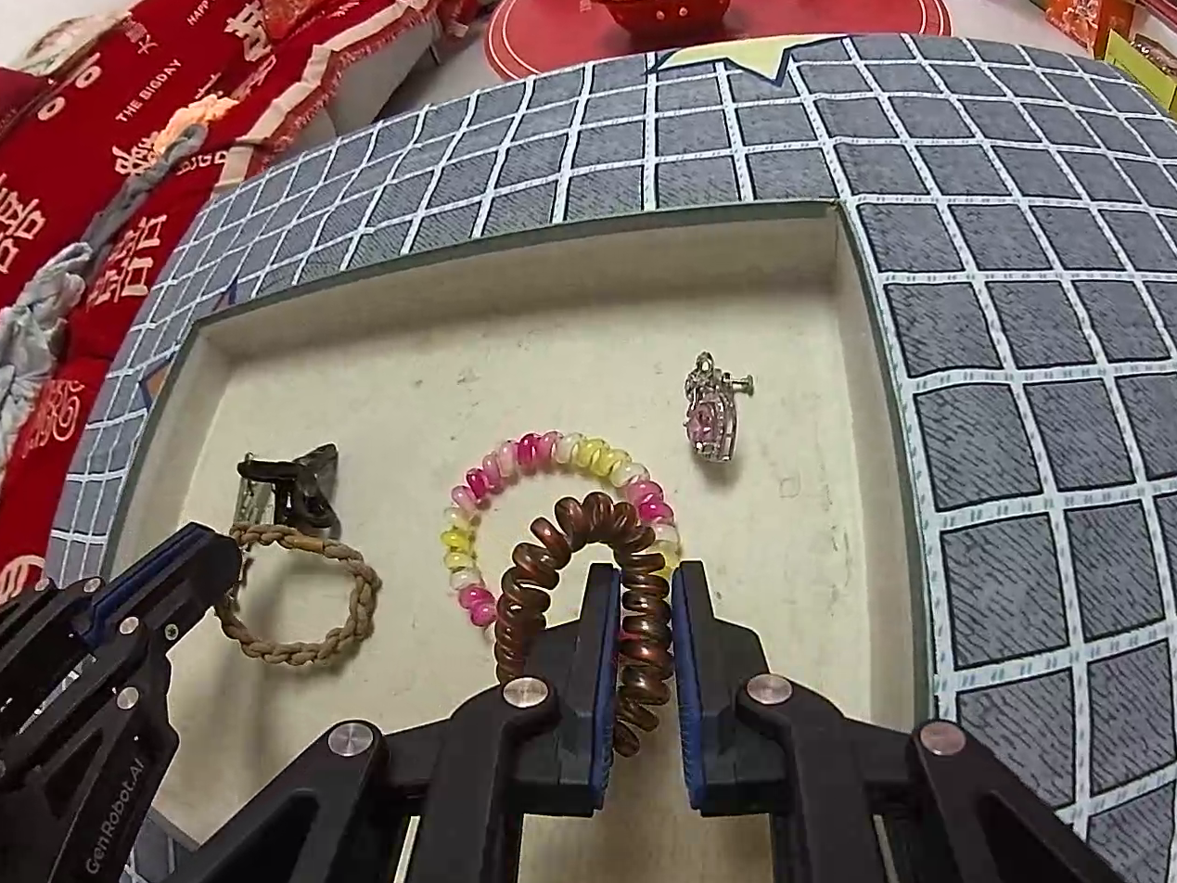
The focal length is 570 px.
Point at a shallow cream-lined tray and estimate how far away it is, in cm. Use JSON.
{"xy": [851, 326], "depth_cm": 15.4}
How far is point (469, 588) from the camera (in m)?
0.149
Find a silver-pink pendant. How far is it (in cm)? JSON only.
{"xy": [712, 418], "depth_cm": 15.2}
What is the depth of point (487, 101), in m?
0.310
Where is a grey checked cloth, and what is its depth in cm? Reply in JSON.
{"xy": [1074, 363], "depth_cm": 14.7}
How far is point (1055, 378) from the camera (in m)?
0.146
